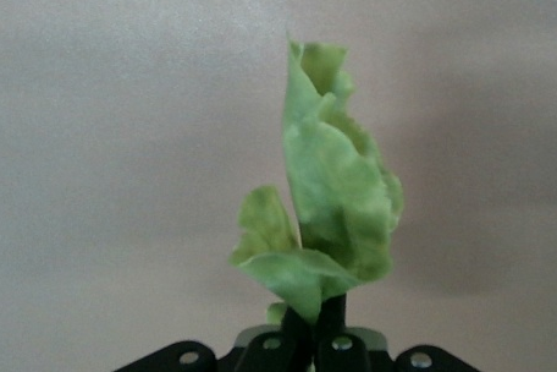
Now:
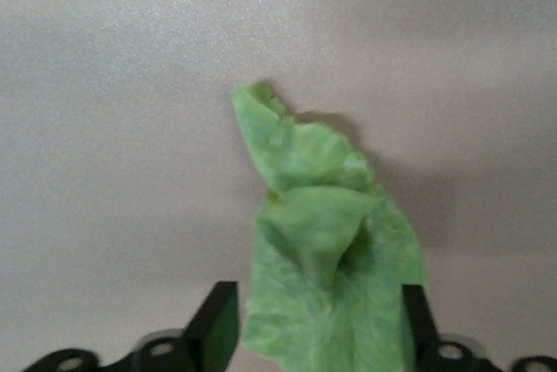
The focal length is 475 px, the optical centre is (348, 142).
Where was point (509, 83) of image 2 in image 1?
[418, 44]
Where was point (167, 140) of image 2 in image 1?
[157, 88]
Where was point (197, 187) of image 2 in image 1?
[179, 127]
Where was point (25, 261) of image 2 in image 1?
[47, 186]
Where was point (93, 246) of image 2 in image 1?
[100, 174]
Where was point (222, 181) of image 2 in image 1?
[199, 122]
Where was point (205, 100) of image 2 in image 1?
[185, 57]
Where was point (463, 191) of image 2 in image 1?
[385, 131]
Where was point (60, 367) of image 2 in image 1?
on the gripper
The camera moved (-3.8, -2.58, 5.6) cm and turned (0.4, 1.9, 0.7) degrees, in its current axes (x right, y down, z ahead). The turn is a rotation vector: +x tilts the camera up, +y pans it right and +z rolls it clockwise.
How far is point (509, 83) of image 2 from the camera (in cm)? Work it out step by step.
In image 1: (418, 44)
Lens distortion: small
Corrected for the turn = (418, 44) rotated by (-0.4, -1.9, -0.7) degrees = (401, 47)
Disparity in x = 401 - 509 = -108 px
Pixels from centre = 401 - 348 = 53 px
Depth = (focal length × move right - pixels from centre × move ahead) / disparity = (475 × (-3.8) - 53 × 5.6) / (-108) = (-1805 - 296.8) / (-108) = -2101.8 / (-108) = 19.5 cm
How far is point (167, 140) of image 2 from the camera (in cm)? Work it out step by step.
In image 1: (157, 88)
Lens distortion: small
Corrected for the turn = (157, 88) rotated by (-0.4, -1.9, -0.7) degrees = (138, 93)
Disparity in y = 93 - 140 = -47 px
Pixels from centre = 93 - 142 = -49 px
Depth = (focal length × move down - pixels from centre × move ahead) / disparity = (475 × (-2.58) - (-49) × 5.6) / (-47) = (-1225.5 - (-274.4)) / (-47) = -951.1 / (-47) = 20.2 cm
